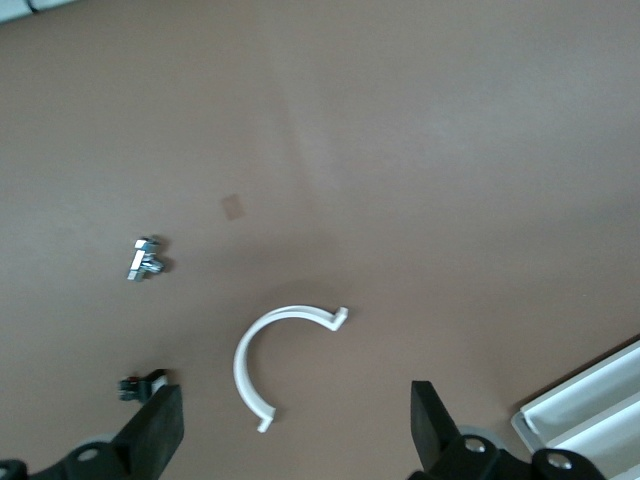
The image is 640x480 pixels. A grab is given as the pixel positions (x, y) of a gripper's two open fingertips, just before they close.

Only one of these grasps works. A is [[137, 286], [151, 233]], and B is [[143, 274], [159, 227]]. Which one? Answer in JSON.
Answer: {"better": "A", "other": "finger_hits_object"}

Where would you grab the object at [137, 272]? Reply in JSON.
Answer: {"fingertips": [[129, 256], [172, 268]]}

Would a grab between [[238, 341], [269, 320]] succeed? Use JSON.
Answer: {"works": false, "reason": "finger_hits_object"}

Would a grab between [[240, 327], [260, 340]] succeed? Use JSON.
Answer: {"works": true}

